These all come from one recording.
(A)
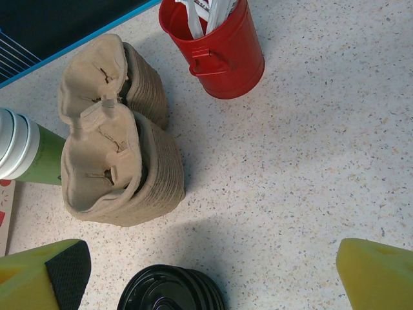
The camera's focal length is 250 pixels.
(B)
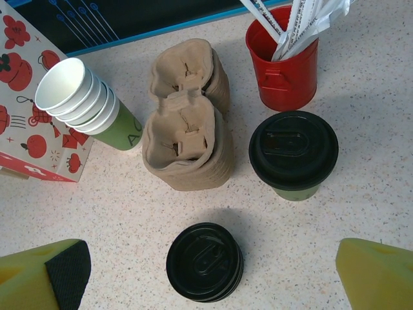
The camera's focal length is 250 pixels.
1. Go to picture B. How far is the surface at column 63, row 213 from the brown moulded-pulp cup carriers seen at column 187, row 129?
roughly 309 millimeters
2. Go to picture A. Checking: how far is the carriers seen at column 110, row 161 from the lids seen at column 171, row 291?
Straight line: 152 millimeters.
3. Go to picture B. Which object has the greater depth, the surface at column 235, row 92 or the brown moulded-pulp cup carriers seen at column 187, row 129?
The surface at column 235, row 92.
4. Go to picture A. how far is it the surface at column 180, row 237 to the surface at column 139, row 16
Around 414 millimeters, point to point.
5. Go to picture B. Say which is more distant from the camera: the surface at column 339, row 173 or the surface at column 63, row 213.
The surface at column 63, row 213 is further.
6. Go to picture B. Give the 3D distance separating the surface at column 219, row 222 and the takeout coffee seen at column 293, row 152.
Straight line: 172 millimeters.
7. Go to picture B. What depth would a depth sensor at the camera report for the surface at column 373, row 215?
Looks like 307 millimeters.
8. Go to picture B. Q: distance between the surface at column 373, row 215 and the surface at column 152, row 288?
I get 311 millimeters.
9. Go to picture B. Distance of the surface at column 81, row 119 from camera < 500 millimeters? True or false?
true
